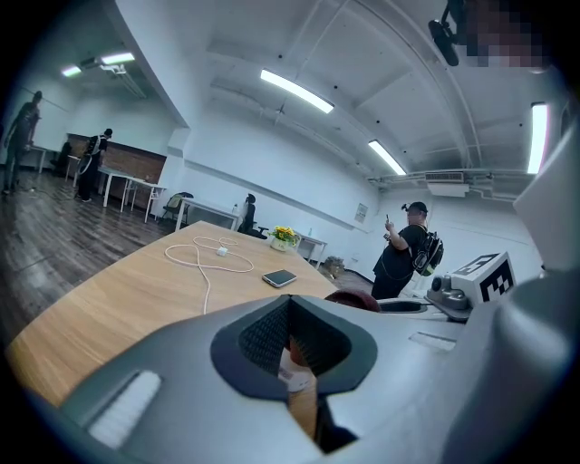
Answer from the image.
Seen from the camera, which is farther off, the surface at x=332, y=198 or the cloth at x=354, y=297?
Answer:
The surface at x=332, y=198
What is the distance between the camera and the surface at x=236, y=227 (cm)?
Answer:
288.0 cm
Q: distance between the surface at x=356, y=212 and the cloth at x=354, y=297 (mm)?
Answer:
4377 mm
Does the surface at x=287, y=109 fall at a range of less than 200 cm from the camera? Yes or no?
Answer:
No
